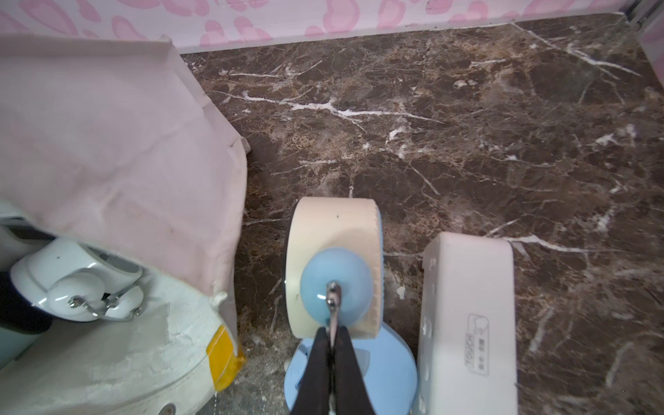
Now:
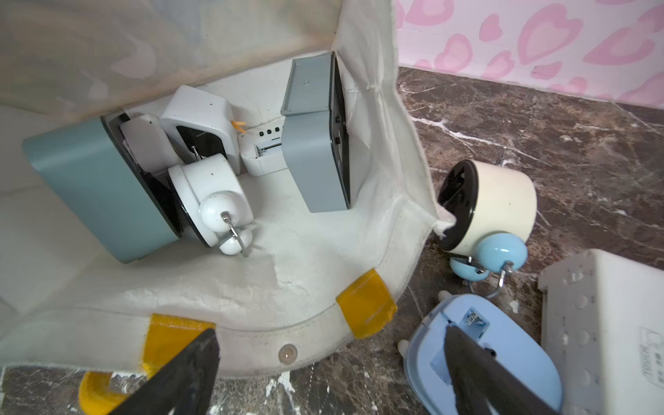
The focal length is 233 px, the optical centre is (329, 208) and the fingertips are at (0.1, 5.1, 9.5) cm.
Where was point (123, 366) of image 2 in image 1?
out of view
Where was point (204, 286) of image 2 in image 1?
[68, 379]
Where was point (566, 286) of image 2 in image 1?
[430, 270]
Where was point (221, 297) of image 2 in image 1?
[89, 383]
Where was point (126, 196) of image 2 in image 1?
out of view
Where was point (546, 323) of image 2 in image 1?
[422, 308]
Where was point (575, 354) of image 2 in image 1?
[426, 346]
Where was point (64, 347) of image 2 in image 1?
out of view
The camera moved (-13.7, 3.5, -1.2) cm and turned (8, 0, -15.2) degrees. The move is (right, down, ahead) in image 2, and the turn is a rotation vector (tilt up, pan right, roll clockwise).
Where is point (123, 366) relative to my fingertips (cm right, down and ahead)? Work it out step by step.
In image 1: out of view, so can't triangulate
Depth ≈ 11.4 cm
Right of the camera ≈ -10.1 cm
Down from the camera ≈ 7.2 cm
From the fingertips = (right, down, depth) - fingertips = (-10.1, 7.2, 11.4) - (0.1, 5.1, 9.5) = (-10.2, 2.1, 1.9) cm
Would the fingertips close on that exact spot? no
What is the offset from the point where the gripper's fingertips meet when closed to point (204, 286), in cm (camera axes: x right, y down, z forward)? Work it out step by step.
In image 1: (68, 379)
Lens distortion: small
Corrected for the turn = (68, 379) rotated by (-8, 0, 15.2) degrees = (-2, 348)
Disparity in x = -2 - 204 = -206 px
Pixels from centre = -2 - 329 = -331 px
Depth = (focal length * move right - pixels from centre * move ahead) / disparity = (233 * (-13.7) - (-331) * (-1.2)) / (-206) = (-3192.1 - 397.2) / (-206) = -3589.3 / (-206) = 17.4 cm
Right of the camera ≈ -9.3 cm
Down from the camera ≈ 5.4 cm
From the fingertips = (right, down, depth) - fingertips = (-9.3, 5.4, 17.4) - (0.1, 5.1, 9.5) = (-9.4, 0.3, 7.9) cm
Would the fingertips close on that exact spot? no
